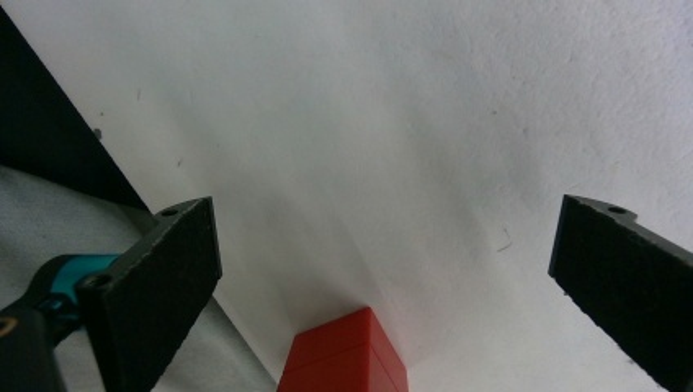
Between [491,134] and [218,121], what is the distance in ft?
0.277

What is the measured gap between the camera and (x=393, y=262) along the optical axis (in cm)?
12.1

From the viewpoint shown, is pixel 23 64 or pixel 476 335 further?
pixel 23 64

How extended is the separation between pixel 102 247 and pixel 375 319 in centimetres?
18.8

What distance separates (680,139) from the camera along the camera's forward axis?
0.108 metres

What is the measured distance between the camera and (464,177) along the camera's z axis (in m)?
0.113

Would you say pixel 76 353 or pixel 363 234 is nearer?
pixel 363 234

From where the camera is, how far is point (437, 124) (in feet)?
0.356

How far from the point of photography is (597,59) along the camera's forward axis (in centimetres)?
10.2

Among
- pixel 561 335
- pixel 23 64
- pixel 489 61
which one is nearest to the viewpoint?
pixel 489 61

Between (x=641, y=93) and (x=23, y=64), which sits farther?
(x=23, y=64)

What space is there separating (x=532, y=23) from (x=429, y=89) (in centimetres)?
3.3

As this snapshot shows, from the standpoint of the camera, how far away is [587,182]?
112mm

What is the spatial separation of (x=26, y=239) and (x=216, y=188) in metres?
0.180

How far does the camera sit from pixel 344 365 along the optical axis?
10.4 centimetres

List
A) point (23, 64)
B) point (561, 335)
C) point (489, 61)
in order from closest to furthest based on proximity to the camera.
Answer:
point (489, 61)
point (561, 335)
point (23, 64)

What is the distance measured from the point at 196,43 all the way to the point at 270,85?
0.024m

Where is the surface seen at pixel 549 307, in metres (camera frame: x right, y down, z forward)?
(0.072, 0.040, 0.124)

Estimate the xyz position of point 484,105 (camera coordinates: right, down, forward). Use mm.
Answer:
(42, -27, 107)

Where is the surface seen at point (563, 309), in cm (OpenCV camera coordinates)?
(7.7, 4.0, 12.4)

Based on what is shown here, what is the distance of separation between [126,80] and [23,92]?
0.166 meters

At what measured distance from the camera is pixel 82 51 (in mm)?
105

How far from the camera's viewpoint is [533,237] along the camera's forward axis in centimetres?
11.7
